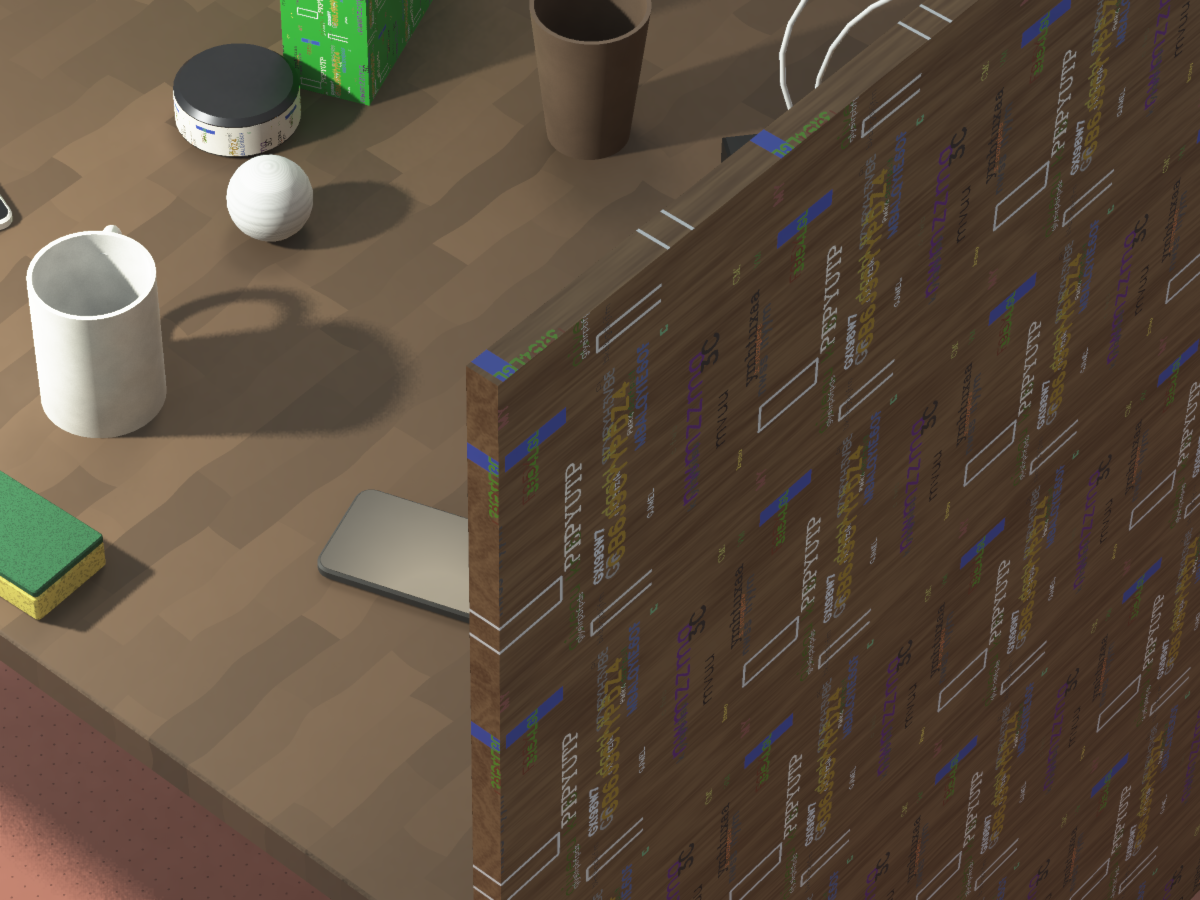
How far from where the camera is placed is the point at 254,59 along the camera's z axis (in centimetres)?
273.2

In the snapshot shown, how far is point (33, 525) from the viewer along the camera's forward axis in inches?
96.23

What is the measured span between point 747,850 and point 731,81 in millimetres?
621

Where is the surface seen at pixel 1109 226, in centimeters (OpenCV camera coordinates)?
(29.8, -13.1, 236.0)

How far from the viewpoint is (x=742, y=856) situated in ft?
7.860

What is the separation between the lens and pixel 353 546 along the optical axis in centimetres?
246.1

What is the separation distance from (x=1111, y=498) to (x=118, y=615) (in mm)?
641

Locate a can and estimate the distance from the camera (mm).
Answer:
(237, 100), 2703 mm

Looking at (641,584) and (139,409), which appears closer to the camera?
(641,584)

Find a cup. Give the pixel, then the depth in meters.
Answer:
(589, 71), 2.650 meters

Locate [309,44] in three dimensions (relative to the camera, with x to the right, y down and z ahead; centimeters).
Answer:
(-19.7, -27.5, 273.2)

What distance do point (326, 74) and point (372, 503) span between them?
39.1 centimetres

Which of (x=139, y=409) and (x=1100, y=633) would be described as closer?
(x=139, y=409)

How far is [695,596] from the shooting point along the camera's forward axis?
2162mm

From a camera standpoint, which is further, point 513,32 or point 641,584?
point 513,32

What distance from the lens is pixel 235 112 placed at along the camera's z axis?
269.5 centimetres

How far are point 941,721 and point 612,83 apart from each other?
47.7 centimetres

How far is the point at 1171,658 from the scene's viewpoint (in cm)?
283.8

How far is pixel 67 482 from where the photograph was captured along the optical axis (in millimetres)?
2506
